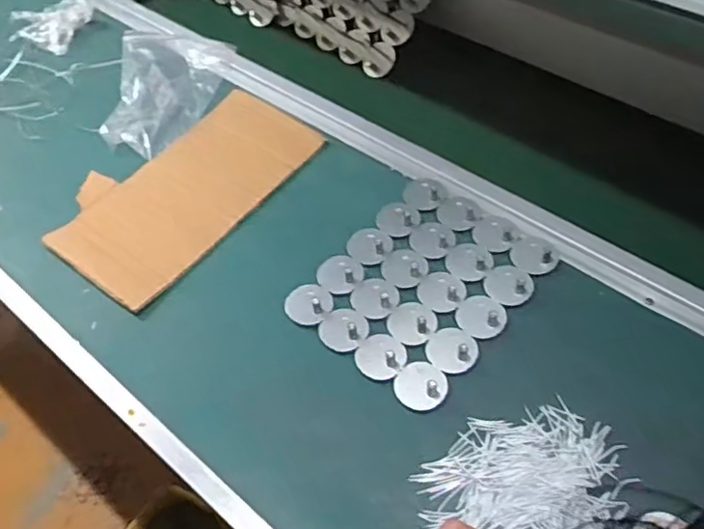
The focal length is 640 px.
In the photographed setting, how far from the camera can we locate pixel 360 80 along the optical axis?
2.772 feet

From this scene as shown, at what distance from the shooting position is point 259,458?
0.553 metres

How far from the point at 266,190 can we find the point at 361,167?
0.111 metres

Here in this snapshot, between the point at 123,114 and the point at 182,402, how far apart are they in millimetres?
389

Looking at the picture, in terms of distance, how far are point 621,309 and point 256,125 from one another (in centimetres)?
45.7

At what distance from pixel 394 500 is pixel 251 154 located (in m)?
0.423

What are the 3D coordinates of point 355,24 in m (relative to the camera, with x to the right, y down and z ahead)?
(0.005, -0.320, 0.859)

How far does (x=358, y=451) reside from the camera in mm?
541

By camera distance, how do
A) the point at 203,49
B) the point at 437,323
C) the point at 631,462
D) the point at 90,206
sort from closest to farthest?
the point at 631,462
the point at 437,323
the point at 90,206
the point at 203,49

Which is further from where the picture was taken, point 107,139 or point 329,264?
point 107,139

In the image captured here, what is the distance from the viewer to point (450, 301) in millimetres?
608

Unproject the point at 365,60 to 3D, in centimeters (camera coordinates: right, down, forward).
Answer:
(1.8, -26.7, 84.3)

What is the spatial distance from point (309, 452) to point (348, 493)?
0.164 ft

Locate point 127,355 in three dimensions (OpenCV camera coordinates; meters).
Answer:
(-0.213, 0.086, 0.609)

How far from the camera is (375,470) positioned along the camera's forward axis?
1.738 ft

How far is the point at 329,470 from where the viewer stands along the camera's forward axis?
54.0cm

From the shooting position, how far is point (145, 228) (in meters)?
0.707

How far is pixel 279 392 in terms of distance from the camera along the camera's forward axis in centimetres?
58.0

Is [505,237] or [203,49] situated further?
[203,49]

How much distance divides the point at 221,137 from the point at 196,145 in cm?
3.2

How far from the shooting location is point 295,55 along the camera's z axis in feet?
2.987

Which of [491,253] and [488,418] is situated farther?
[491,253]

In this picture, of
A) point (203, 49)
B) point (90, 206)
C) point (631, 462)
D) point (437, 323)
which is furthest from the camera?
point (203, 49)
